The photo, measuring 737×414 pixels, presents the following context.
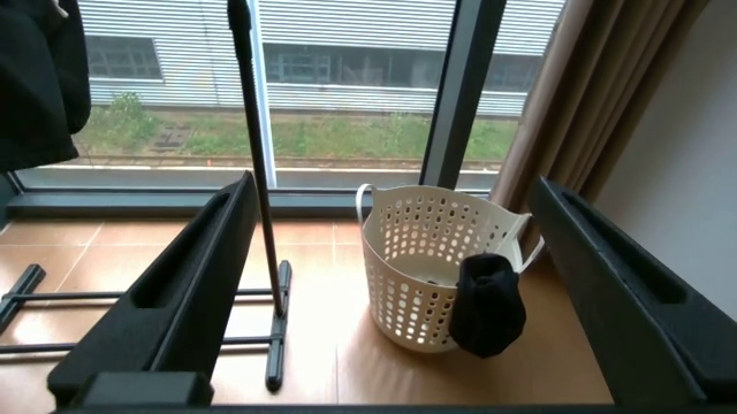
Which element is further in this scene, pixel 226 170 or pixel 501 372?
pixel 226 170

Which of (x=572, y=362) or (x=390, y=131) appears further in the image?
(x=390, y=131)

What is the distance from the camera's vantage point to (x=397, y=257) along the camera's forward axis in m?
1.221

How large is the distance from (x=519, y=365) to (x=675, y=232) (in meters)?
0.481

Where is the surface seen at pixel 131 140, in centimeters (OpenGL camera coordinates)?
(-89.1, 25.3, -140.5)

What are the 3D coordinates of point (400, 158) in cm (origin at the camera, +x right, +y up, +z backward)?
(14.1, 20.5, -155.8)

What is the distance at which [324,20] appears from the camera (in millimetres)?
1237

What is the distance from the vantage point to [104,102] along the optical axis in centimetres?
131.5

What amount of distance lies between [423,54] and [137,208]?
4.081 feet

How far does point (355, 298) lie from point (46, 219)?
130.6 centimetres

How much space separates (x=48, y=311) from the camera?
3.647ft

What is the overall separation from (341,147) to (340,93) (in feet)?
0.726

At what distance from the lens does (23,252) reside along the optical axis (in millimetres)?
1305

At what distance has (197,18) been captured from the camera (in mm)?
1204

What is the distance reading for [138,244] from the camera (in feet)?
4.556

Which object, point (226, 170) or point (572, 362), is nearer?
point (572, 362)

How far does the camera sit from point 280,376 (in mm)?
898

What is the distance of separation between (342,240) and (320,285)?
0.241 m

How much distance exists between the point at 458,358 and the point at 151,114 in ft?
4.359

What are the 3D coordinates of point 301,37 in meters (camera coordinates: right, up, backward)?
(-0.222, 0.579, -1.264)

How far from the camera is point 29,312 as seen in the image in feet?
3.614
